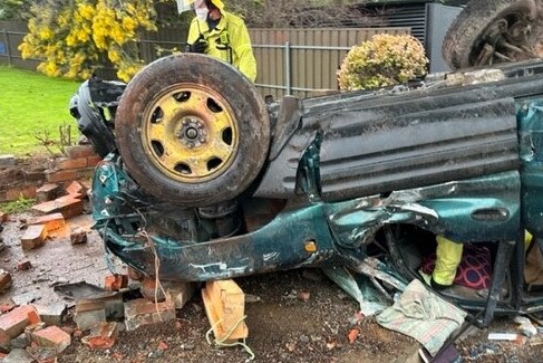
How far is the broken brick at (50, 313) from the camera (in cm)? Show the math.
Edges: (34, 307), (67, 307)
Physical size ≈ 18.0 cm
Apparent size = 67 - 34 = 33 px
Focal length ≈ 540 px
Distance from the camera = focal length · physical size / apparent size = 540 · 18.0 / 33 = 294.5 cm
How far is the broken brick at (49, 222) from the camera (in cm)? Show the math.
Edges: (28, 226), (64, 220)
Physical size ≈ 31.5 cm
Apparent size = √((64 - 28)² + (226 - 220)²) = 36 px
Distance from the camera = focal length · physical size / apparent size = 540 · 31.5 / 36 = 472.5 cm
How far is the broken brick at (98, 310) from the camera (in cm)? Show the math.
Edges: (73, 317), (123, 308)
Physical size ≈ 26.8 cm
Apparent size = √((123 - 73)² + (317 - 308)²) = 51 px
Distance from the camera = focal length · physical size / apparent size = 540 · 26.8 / 51 = 283.8 cm
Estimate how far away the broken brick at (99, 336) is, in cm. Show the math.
Edges: (82, 337), (116, 337)
Physical size ≈ 17.5 cm
Apparent size = 116 - 82 = 34 px
Distance from the camera = focal length · physical size / apparent size = 540 · 17.5 / 34 = 277.9 cm
